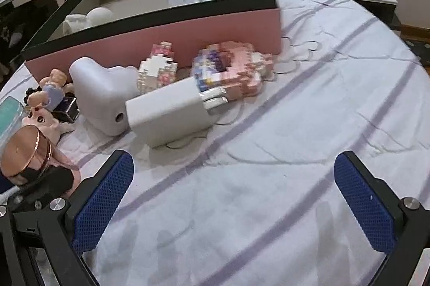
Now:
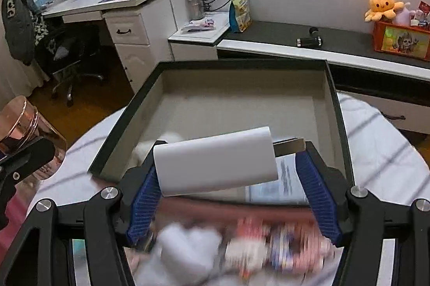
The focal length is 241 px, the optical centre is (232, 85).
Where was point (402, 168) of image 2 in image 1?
[340, 10]
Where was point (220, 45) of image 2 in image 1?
out of view
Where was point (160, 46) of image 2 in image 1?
hidden
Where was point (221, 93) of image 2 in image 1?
out of view
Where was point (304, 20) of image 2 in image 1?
out of view
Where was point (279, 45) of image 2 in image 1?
out of view
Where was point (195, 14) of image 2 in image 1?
out of view
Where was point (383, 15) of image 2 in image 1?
out of view
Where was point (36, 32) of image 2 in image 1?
out of view
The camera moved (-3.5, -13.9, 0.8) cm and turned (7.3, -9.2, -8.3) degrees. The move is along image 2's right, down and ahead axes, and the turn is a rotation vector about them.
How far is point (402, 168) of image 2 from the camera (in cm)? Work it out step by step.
In image 1: (340, 10)
Lens distortion: too large to triangulate
Depth: about 23.2 cm
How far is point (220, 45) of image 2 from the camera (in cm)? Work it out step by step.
In image 1: out of view, so can't triangulate
Depth: about 122.8 cm
